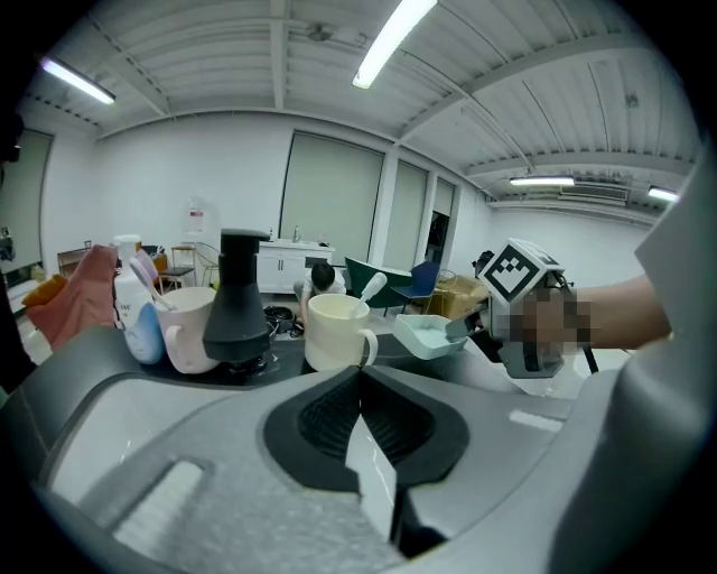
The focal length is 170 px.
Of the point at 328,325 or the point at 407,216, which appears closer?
the point at 328,325

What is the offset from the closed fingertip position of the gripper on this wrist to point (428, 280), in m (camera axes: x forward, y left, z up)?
(1.988, -0.911, 0.122)

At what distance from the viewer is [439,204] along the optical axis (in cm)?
331.6

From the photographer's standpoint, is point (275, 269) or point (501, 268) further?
point (275, 269)

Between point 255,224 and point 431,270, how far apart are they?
2.560m

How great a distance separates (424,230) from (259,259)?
300.3 cm

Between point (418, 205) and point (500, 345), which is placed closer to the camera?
point (500, 345)

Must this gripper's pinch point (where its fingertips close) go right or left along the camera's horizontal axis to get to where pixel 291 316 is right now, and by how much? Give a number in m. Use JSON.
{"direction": "left", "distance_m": 0.718}

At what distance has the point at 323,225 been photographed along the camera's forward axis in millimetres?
2682

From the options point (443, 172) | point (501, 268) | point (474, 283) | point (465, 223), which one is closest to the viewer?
point (501, 268)

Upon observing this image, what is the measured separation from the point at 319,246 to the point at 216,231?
1.568m

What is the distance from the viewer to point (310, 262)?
7.044ft

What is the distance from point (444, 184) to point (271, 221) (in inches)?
141.35

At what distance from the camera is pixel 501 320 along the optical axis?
168 millimetres

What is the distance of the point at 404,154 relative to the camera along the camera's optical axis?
102.59 inches

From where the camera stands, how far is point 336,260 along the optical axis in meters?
2.956

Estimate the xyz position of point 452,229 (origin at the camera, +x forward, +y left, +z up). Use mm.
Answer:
(3515, -2186, 1321)

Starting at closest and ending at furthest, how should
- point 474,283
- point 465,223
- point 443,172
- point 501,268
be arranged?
1. point 501,268
2. point 474,283
3. point 443,172
4. point 465,223

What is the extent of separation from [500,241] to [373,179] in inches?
144.74

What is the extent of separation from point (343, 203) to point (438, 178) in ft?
7.387

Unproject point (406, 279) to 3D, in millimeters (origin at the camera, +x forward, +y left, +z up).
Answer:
(2444, -716, 95)

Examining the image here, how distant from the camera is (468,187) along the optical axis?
10.625ft

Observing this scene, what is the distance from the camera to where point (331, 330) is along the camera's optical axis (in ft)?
0.616

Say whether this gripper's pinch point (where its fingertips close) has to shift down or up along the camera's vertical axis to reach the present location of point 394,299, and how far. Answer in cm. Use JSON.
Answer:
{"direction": "down", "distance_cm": 16.0}

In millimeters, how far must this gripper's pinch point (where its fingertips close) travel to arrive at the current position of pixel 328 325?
87

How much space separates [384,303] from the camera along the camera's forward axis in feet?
8.461

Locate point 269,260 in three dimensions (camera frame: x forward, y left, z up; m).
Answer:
(1.944, 1.095, 0.316)
